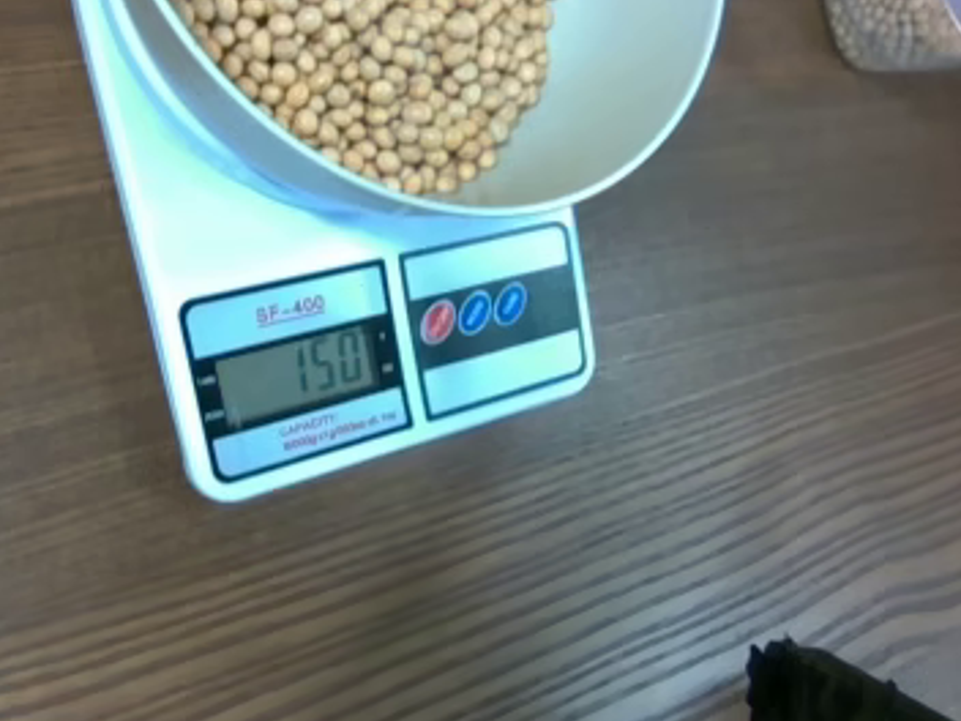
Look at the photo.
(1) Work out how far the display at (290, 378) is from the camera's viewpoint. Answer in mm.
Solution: 270
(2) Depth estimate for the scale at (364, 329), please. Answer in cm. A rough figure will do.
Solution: 28
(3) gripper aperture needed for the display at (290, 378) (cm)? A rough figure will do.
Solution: 2
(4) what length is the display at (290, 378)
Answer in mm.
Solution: 48
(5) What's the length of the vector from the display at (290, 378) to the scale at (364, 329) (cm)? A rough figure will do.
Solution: 3
